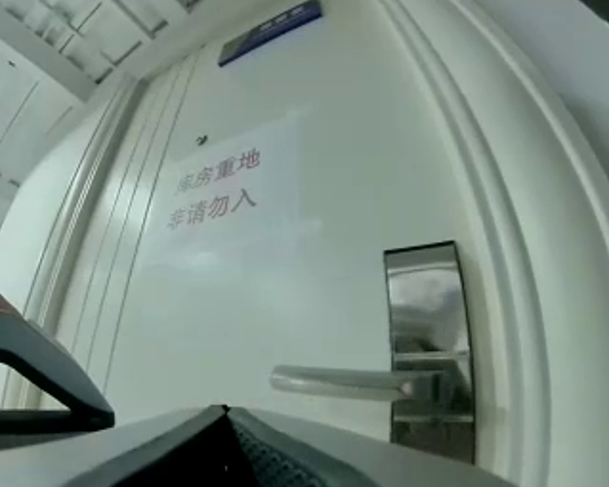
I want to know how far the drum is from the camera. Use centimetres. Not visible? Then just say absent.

absent

